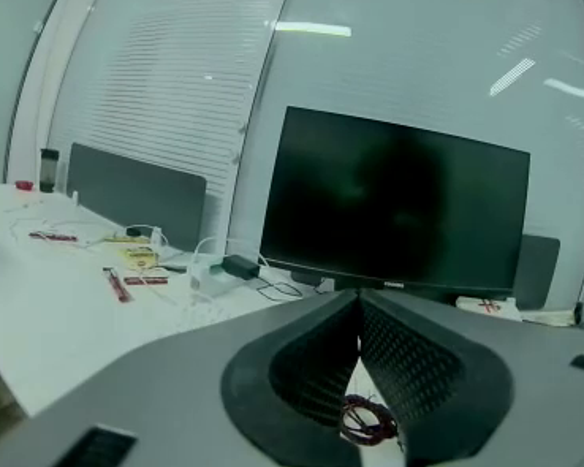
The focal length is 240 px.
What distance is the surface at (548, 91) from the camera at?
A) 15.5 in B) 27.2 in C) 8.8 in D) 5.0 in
A)
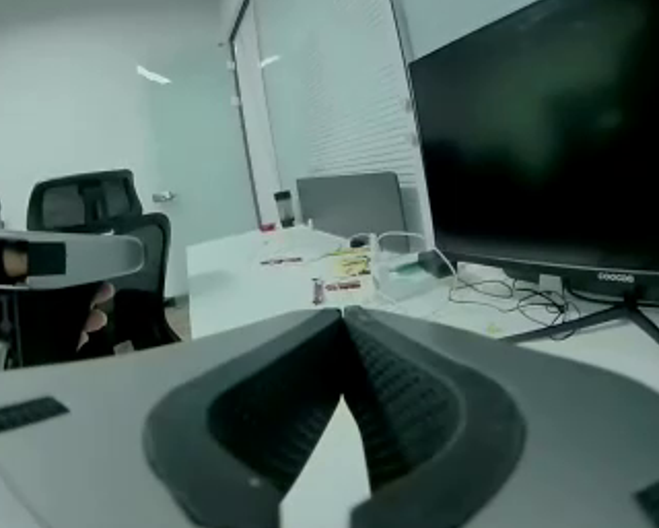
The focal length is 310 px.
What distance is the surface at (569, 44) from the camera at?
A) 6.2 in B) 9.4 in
B)
